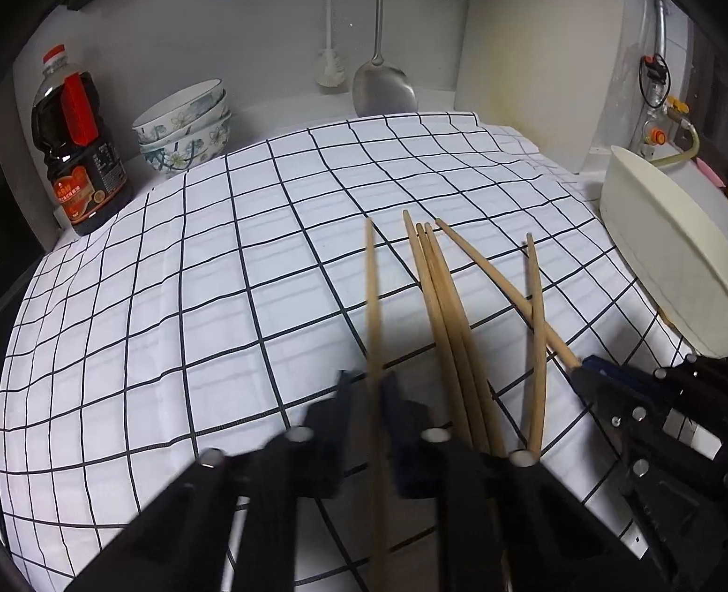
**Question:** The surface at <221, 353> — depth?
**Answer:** About 13.9cm.

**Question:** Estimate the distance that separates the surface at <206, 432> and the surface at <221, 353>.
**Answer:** About 4.4cm.

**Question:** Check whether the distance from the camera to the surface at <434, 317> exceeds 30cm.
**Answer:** No.

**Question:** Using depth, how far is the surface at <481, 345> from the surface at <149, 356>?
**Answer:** About 19.3cm.

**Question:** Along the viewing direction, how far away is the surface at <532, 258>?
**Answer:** About 18.7cm.

